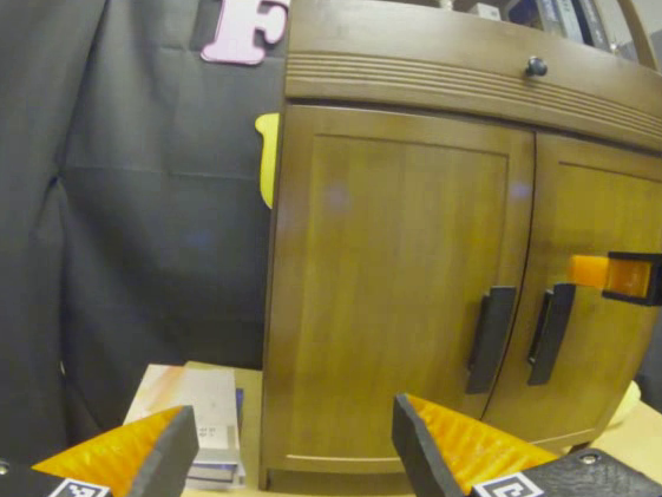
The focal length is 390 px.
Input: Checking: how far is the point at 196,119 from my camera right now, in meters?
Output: 0.920 meters.
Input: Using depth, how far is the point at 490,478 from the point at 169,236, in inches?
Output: 40.0 inches.
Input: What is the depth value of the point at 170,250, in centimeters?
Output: 97.1 centimeters.
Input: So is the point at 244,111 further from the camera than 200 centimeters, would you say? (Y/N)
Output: N.
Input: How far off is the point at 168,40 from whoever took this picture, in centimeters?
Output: 87.7 centimeters.
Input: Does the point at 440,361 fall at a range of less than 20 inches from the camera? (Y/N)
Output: Y.
